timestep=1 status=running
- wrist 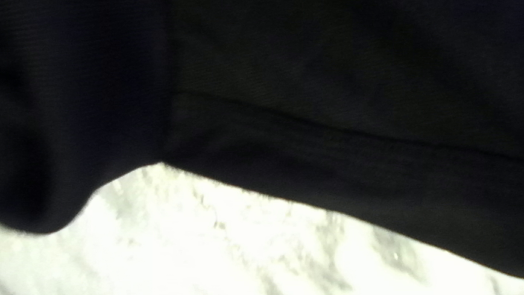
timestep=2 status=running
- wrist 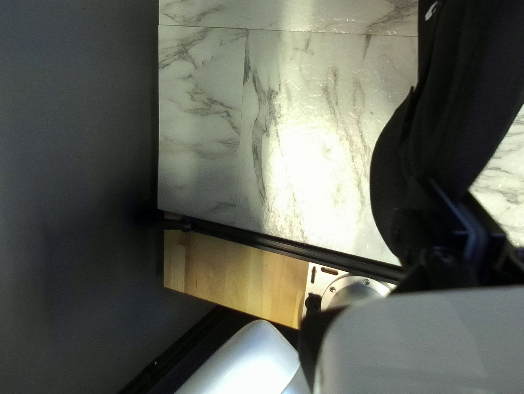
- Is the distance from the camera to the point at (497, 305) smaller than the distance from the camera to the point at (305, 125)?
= yes
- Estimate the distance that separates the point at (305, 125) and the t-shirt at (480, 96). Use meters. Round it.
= 0.45
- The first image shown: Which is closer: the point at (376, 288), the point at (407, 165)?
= point at (407, 165)
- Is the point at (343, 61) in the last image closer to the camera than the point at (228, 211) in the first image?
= no
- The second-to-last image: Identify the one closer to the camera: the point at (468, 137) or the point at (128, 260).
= point at (468, 137)
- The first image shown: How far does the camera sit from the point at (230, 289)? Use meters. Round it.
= 0.26
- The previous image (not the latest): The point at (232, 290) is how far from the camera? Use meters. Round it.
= 0.26
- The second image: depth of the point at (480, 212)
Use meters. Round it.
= 0.12
